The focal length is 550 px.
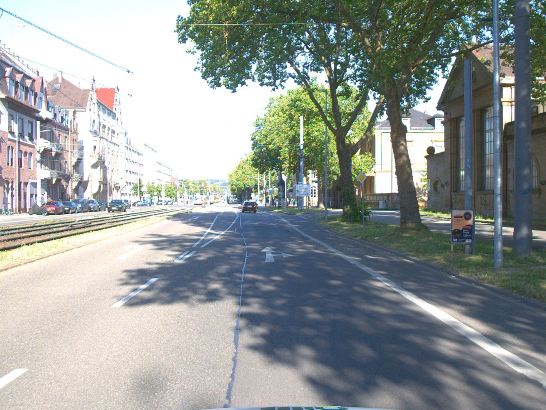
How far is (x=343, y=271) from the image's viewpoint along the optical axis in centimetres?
1252

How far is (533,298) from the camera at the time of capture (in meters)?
9.16

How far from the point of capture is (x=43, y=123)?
70372 mm

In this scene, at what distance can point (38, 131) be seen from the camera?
5966 cm

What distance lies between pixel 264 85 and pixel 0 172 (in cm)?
3998

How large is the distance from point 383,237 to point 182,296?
1438 centimetres

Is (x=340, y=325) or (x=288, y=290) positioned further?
(x=288, y=290)

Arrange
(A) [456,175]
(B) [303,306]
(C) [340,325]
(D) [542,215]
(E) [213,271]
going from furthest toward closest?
(A) [456,175] > (D) [542,215] > (E) [213,271] > (B) [303,306] > (C) [340,325]

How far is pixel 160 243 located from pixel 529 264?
12.1m

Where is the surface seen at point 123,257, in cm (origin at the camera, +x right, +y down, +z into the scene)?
(-393, 132, 1455)

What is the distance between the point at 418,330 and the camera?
22.5 feet

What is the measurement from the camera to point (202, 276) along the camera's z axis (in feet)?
37.2

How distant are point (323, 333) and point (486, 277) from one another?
6.06 metres

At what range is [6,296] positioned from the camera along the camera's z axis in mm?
8589

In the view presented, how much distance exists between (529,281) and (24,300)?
8.83m

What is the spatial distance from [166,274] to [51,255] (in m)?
4.52

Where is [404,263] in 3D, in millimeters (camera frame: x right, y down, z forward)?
(3551, 1516, 14878)

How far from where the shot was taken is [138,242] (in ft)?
65.3

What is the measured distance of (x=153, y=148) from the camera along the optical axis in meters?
60.9

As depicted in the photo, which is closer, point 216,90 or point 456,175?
point 216,90

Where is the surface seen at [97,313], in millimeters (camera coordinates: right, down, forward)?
(-2399, 1406, 7531)

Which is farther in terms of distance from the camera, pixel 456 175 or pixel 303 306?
pixel 456 175

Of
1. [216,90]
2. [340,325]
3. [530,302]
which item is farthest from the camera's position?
[216,90]
